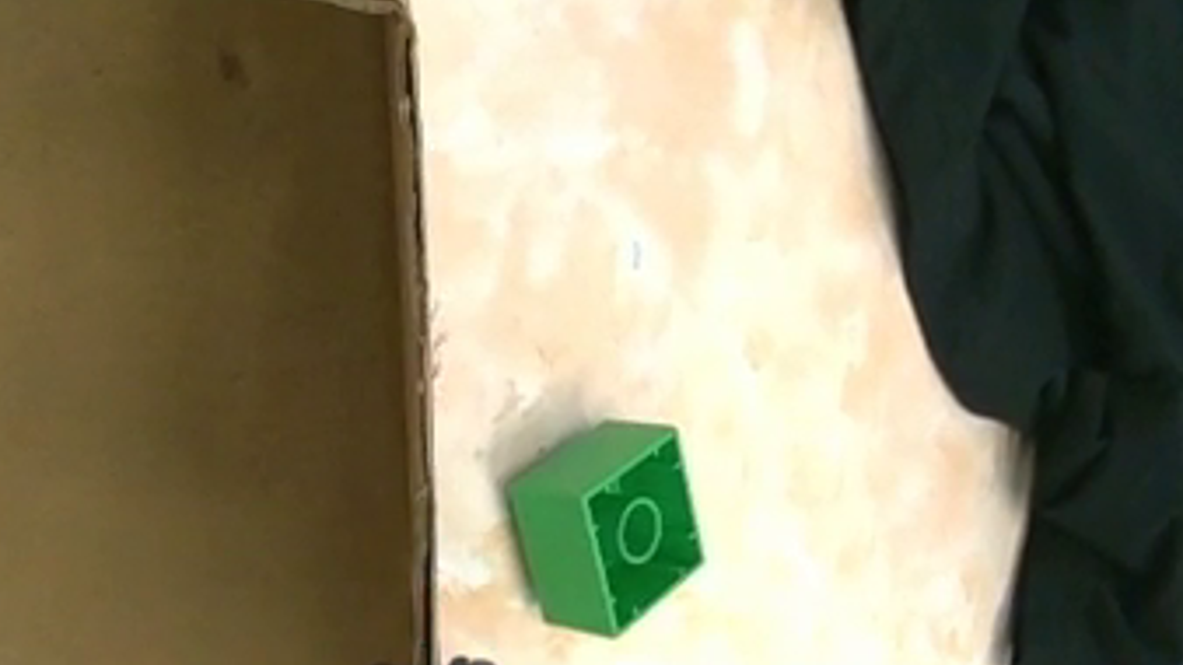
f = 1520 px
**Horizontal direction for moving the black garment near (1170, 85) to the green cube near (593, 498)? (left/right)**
Left

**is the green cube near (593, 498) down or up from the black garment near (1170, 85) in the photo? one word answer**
Down

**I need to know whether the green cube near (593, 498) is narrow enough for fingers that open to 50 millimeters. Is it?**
Yep

